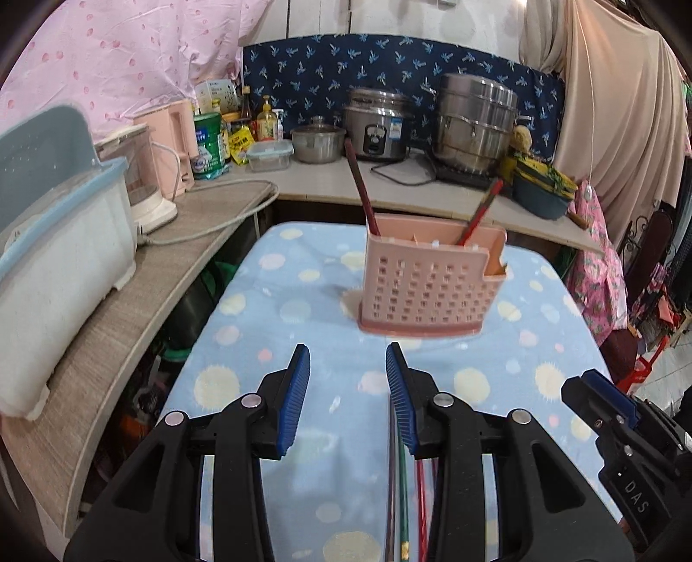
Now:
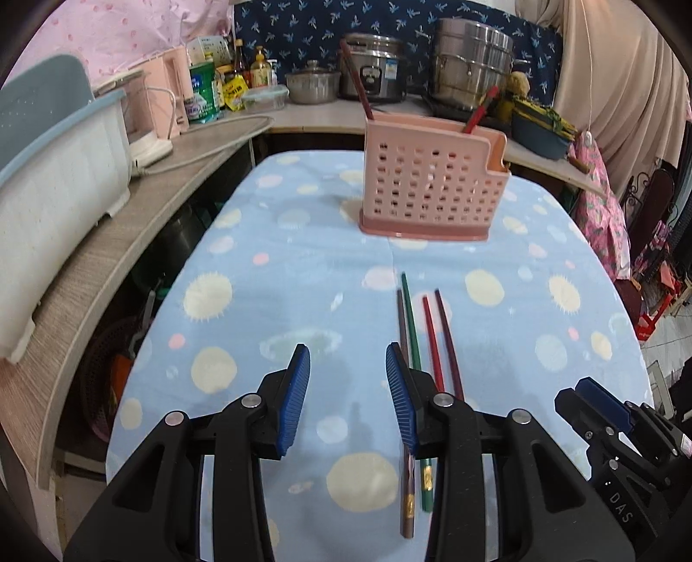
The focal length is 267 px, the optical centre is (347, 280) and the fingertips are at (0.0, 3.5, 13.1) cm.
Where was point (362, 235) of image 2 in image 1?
[360, 333]
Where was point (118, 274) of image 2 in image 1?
[132, 362]
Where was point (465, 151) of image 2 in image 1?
[462, 262]
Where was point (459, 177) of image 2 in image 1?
[455, 285]
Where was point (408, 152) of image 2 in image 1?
[408, 266]
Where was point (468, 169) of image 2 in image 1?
[464, 278]
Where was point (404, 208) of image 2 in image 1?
[401, 312]
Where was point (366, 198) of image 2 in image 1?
[365, 301]
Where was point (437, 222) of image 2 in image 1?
[432, 323]
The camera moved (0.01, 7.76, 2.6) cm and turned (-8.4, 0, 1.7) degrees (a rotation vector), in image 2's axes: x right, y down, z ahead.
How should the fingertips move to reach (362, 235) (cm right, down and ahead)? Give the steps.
Same point in image 1: (360, 333)
Lens distortion: small
Corrected for the turn = (360, 333) rotated by (8.4, 0, -1.7) degrees = (361, 293)
Shift in y = 293 − 235 = 58 px
Pixels from centre = 293 − 280 = 13 px
Depth = (focal length × move down − pixels from centre × move ahead) / shift = (267 × 7.76 − 13 × 2.6) / 58 = (2071.92 − 33.8) / 58 = 2038.12 / 58 = 35.1 cm
Right of the camera = (x − centre x) × depth / focal length = (362 − 347) × 35.1 / 267 = 2.0 cm
Down from the camera = (y − centre y) × depth / focal length = (235 − 280) × 35.1 / 267 = -5.9 cm
From the fingertips = (right, down, depth) − fingertips = (2.0, -5.9, 35.1) − (0.0, 3.5, 13.1) = (2.0, -9.4, 22.0) cm
Would the fingertips close on that exact spot? no
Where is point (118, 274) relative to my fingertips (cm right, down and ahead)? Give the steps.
Same point in image 1: (132, 362)
Lens distortion: too large to triangulate
Depth by eye ≈ 21.4 cm
Right of the camera ≈ -25.3 cm
Down from the camera ≈ -0.7 cm
From the fingertips = (right, down, depth) − fingertips = (-25.3, -0.7, 21.4) − (0.0, 3.5, 13.1) = (-25.3, -4.2, 8.3) cm
Would the fingertips close on that exact spot? no
